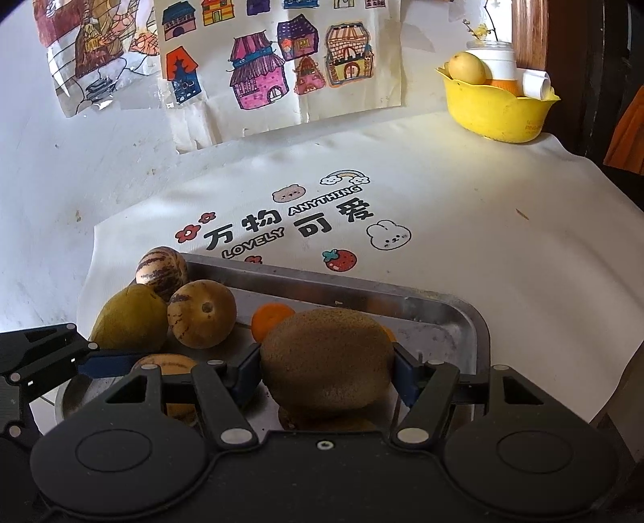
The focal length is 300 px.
Q1. Need the closer of the surface at (328,375) and the surface at (204,301) to the camera.
A1. The surface at (328,375).

Q2. The surface at (372,42) is how far from the camera, in mm?
A2. 354 millimeters.

Q3. What is the Euclidean distance between the surface at (204,301) and the surface at (82,202), in mm?
A3. 354 millimeters.

Q4. Which has the larger depth value, the surface at (265,146) or the surface at (242,330)?
A4. The surface at (265,146).

Q5. Depth to the surface at (112,226), please. Measure in mm.
A5. 352 millimeters.

Q6. Along the viewing direction, how far away is the surface at (82,202), in mm?
A6. 341 millimeters.

